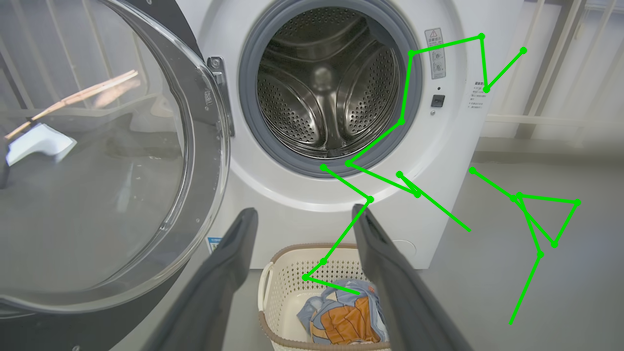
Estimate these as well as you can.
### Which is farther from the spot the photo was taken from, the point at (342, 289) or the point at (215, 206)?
Of the point at (342, 289) and the point at (215, 206), the camera is farther from the point at (342, 289).

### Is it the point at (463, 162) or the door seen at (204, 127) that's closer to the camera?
The point at (463, 162) and the door seen at (204, 127) differ in depth, and the closer of them is the door seen at (204, 127).

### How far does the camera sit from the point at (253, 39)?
The camera is separated from the point at (253, 39) by 14.9 inches.

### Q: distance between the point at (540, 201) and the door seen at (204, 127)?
Straight-line distance, the point at (540, 201) to the door seen at (204, 127): 48.9 inches.

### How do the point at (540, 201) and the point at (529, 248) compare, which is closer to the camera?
From the camera's viewpoint, the closer of the point at (540, 201) and the point at (529, 248) is the point at (529, 248).

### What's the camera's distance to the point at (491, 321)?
The camera sees the point at (491, 321) at a depth of 20.6 inches.

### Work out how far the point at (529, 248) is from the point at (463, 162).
A string stretched from the point at (529, 248) to the point at (463, 162) would measure 20.1 inches.

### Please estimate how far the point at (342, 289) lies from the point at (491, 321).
Measured point to point, the point at (342, 289) and the point at (491, 321) are 14.0 inches apart.

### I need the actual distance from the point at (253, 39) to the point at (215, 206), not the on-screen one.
The straight-line distance between the point at (253, 39) and the point at (215, 206) is 10.4 inches.

